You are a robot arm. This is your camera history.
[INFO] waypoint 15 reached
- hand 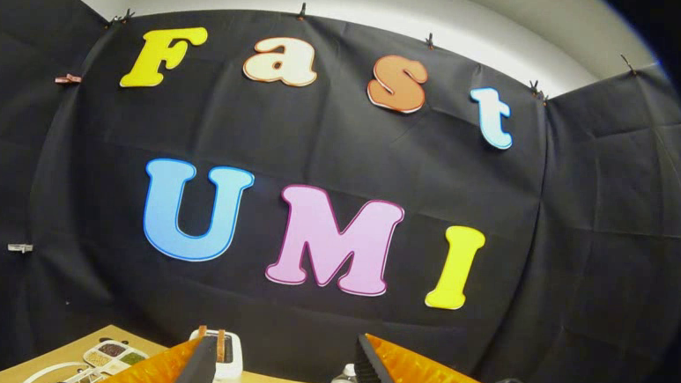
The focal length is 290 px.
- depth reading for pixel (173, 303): 65.9 centimetres
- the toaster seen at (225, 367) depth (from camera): 41.5 centimetres
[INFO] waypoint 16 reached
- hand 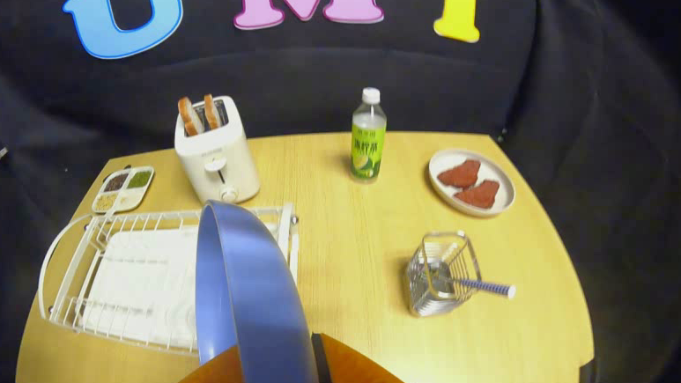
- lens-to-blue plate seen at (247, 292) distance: 9.0 centimetres
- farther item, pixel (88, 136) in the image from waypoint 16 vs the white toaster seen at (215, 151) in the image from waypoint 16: pixel (88, 136) in the image from waypoint 16
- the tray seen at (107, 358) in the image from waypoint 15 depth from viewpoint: 40.3 centimetres
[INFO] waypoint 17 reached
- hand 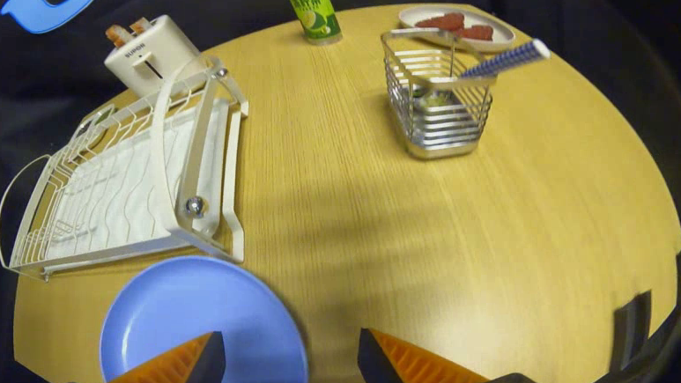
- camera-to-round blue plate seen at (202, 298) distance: 20.4 centimetres
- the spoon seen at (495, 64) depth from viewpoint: 15.7 centimetres
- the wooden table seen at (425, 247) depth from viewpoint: 21.7 centimetres
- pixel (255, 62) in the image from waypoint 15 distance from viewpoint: 81.1 centimetres
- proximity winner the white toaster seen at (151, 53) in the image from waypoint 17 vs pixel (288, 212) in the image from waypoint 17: pixel (288, 212) in the image from waypoint 17
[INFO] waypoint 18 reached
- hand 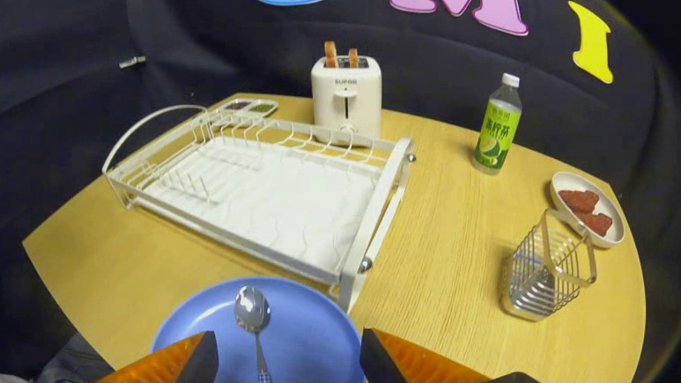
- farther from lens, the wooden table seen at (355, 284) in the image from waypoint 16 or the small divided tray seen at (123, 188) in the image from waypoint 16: the small divided tray
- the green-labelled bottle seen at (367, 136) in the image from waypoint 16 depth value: 49.6 centimetres
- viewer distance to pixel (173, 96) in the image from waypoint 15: 74.1 centimetres
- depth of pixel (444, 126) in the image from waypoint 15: 89.1 centimetres
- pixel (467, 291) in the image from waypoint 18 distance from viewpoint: 28.8 centimetres
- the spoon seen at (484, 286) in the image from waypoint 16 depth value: 29.4 centimetres
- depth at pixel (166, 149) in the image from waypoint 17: 33.8 centimetres
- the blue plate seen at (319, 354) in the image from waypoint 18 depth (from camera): 20.8 centimetres
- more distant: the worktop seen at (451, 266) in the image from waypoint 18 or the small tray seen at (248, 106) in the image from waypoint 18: the small tray
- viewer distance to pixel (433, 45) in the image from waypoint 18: 59.4 centimetres
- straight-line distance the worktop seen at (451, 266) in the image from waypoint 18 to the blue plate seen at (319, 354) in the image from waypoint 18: 19.5 centimetres
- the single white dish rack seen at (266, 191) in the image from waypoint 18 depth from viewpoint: 40.8 centimetres
